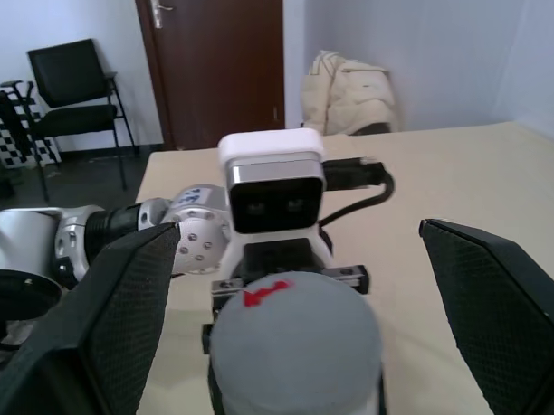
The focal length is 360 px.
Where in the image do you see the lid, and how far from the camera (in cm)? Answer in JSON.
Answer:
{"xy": [295, 351], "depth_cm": 9.2}

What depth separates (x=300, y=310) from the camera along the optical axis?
10.3 centimetres

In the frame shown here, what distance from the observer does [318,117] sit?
53.77 inches

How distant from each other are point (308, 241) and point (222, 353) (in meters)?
0.093

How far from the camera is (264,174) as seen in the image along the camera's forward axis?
147 millimetres

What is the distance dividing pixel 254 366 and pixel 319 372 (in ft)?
0.054

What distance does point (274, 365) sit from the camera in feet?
0.293

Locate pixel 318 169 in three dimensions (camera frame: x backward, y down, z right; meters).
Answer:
(-0.151, -0.016, 0.017)

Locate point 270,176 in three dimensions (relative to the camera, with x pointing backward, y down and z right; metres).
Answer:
(-0.147, -0.013, -0.003)

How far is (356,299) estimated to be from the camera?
0.106 metres

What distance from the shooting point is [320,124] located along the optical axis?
1.374m

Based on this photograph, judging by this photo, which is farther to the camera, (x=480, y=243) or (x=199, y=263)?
(x=199, y=263)

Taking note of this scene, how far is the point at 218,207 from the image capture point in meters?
0.248

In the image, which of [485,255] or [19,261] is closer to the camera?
[485,255]

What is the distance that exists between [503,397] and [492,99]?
0.969m

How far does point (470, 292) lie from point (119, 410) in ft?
0.246

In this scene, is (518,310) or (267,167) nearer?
(518,310)

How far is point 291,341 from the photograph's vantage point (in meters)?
0.095
